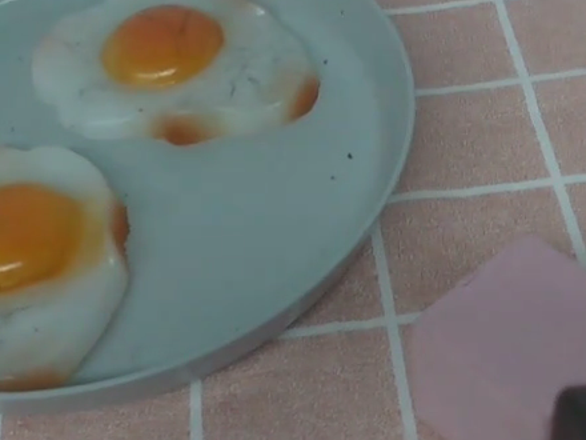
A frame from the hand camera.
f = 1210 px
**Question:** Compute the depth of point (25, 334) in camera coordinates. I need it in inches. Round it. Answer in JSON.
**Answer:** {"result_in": 11}

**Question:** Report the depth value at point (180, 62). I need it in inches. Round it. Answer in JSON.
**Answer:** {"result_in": 14}

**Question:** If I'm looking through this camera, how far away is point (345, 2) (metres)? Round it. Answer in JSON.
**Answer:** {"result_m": 0.35}

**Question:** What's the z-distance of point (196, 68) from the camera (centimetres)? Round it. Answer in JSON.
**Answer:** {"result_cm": 35}

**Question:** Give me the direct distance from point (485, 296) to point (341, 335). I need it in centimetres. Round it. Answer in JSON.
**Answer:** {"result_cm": 5}

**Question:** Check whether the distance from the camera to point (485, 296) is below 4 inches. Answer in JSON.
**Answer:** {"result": false}

